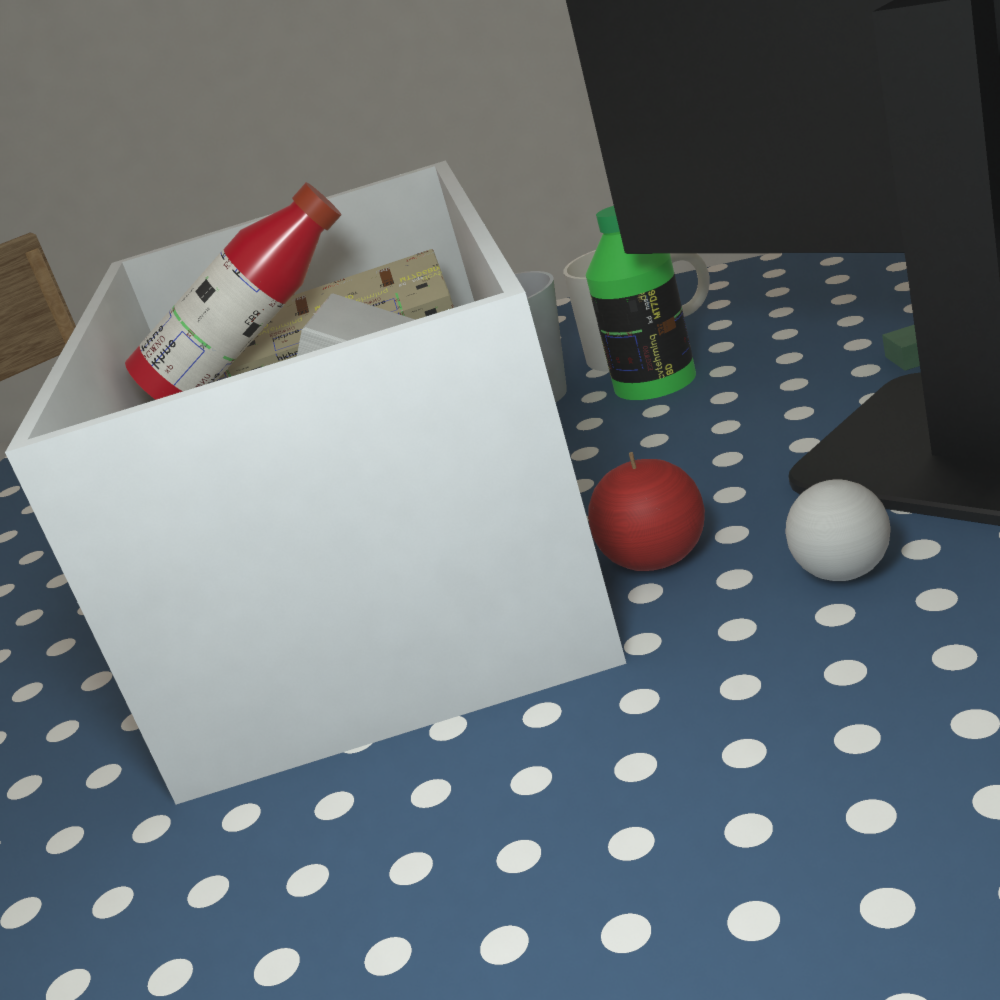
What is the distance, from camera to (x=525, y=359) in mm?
631

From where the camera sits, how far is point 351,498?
25.53 inches

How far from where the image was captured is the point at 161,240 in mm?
3879

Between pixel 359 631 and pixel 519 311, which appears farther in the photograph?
pixel 359 631

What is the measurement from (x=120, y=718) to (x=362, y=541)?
9.90 inches

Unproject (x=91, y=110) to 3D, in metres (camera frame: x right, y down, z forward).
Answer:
(-1.180, -1.125, 3.717)

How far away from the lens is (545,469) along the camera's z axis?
657mm

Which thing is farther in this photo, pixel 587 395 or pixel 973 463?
pixel 587 395

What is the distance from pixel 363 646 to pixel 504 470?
12.3 cm

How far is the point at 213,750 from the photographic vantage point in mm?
697

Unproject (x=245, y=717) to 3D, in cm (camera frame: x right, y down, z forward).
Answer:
(-13.7, 11.7, 69.2)

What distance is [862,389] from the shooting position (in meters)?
0.938

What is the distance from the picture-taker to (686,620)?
0.733 metres

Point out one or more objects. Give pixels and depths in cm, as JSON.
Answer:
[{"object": "bottle", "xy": [638, 317], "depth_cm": 99.6}]

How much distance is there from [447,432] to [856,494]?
0.230 metres

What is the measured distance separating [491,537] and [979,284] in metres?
0.314

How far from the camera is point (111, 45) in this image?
3.623 metres

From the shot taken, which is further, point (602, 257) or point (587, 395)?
point (587, 395)
